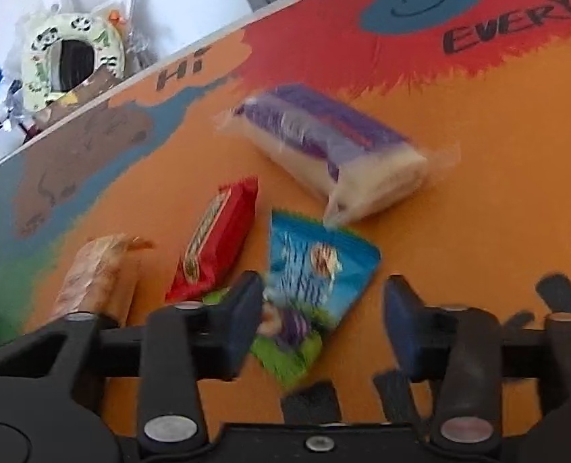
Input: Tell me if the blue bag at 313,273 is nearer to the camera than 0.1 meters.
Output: no
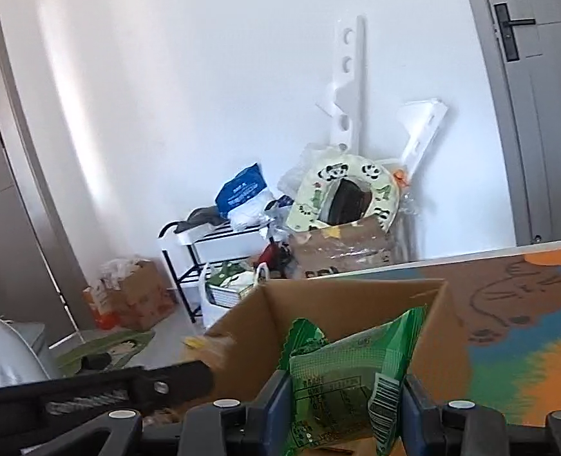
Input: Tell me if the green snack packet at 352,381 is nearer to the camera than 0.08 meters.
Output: no
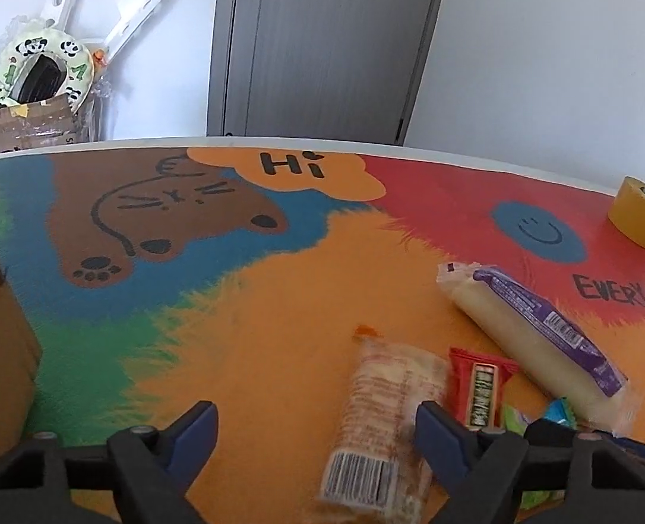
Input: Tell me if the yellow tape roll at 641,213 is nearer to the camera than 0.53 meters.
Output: yes
